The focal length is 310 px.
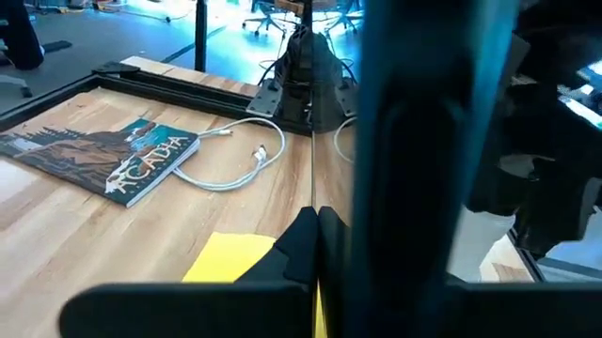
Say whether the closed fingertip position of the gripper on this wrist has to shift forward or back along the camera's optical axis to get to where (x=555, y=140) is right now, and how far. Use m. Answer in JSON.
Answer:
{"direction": "forward", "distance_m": 0.053}

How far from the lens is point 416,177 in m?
0.046

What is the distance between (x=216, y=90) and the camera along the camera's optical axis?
23.73 inches

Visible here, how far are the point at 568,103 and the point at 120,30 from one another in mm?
4086

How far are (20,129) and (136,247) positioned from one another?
0.884ft

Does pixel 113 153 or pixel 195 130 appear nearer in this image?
pixel 113 153

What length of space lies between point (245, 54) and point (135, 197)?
10.105 feet

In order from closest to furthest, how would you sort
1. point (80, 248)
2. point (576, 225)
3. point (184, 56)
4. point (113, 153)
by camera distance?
point (576, 225), point (80, 248), point (113, 153), point (184, 56)

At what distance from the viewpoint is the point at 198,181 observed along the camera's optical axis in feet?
1.332

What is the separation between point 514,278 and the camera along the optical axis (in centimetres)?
38.3

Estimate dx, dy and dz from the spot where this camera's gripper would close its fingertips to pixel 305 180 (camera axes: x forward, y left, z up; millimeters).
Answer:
(350, 7, 6)

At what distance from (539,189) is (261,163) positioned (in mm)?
355

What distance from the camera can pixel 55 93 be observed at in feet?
1.585

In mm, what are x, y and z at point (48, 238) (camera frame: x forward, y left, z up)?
(299, 253, -65)

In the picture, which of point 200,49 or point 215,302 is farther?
point 200,49

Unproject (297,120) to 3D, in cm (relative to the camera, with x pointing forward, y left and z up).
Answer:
(56.4, 1.0, 9.5)

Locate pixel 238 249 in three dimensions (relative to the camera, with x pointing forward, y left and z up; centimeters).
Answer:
(29.9, 6.3, -7.6)

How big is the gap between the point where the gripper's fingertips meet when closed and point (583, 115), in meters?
0.155

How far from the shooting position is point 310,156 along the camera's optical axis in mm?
517

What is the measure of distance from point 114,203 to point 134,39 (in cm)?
348.0

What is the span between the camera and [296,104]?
0.557 m

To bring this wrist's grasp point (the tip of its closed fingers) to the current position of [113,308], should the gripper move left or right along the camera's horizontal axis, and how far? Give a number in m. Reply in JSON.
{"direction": "left", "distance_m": 0.032}

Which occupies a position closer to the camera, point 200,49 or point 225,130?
point 225,130

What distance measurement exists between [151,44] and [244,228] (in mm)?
3419

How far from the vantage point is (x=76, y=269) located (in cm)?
27.9

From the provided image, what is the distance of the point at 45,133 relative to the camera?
41.1 centimetres

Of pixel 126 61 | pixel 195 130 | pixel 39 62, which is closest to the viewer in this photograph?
pixel 195 130
